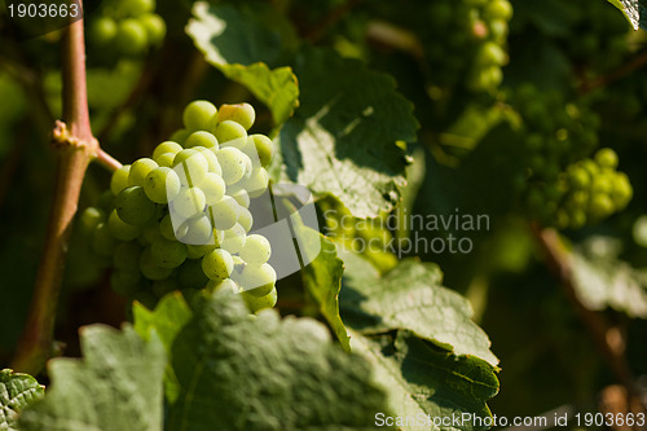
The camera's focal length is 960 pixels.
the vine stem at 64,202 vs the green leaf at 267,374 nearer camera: the green leaf
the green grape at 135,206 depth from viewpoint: 36.1 centimeters
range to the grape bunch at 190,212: 35.6 centimeters
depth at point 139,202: 36.1 centimeters
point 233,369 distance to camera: 31.8 centimeters
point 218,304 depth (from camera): 32.1 centimeters
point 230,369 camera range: 31.8 centimeters
